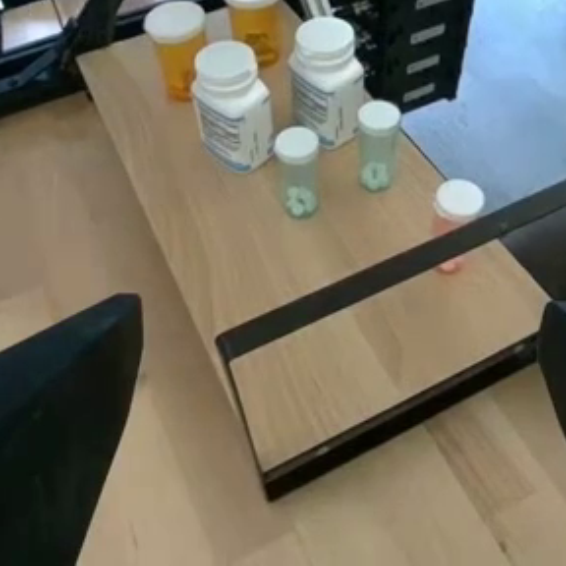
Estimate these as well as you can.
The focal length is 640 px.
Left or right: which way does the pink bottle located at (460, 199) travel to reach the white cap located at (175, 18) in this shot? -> left
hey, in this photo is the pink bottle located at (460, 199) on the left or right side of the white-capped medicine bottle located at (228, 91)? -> right
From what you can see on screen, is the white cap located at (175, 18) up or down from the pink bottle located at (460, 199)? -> up
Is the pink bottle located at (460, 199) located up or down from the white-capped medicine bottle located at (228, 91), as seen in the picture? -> down
